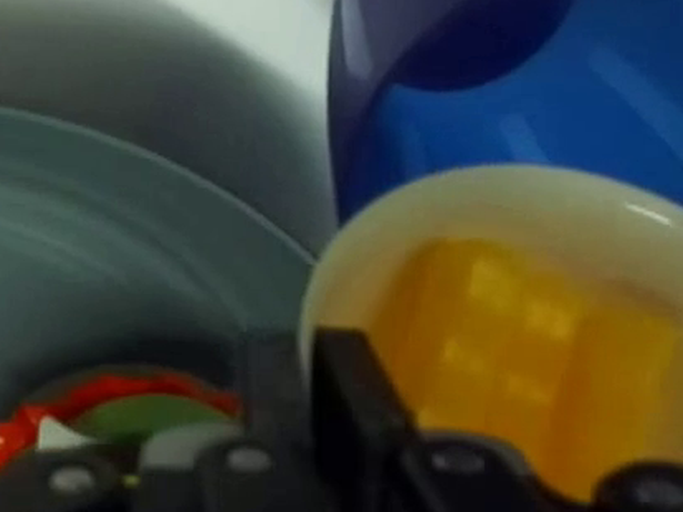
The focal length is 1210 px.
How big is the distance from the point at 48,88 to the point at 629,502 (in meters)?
0.175

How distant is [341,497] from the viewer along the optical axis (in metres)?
0.148

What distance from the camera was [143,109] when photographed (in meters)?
0.271

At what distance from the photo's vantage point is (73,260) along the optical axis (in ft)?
0.924

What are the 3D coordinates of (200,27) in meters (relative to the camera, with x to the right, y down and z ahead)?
(-0.030, -0.050, 0.262)

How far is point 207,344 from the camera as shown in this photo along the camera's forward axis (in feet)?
0.982

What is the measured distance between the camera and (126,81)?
0.874 feet

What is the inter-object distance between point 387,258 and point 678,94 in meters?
0.080

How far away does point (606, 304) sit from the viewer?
0.196m

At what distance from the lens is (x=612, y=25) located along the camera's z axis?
0.830ft

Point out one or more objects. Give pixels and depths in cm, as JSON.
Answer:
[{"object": "toy burger", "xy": [103, 407], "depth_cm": 28.0}, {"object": "blue cup", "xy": [607, 47], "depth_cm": 25.4}]

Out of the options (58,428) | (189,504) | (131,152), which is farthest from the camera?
(58,428)

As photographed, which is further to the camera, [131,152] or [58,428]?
[58,428]

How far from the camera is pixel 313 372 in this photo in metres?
0.166

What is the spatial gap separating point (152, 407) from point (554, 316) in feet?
0.380

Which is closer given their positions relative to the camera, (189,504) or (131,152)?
(189,504)

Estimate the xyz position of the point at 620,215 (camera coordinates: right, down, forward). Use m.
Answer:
(0.040, -0.006, 0.192)

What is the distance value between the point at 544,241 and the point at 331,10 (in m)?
0.094
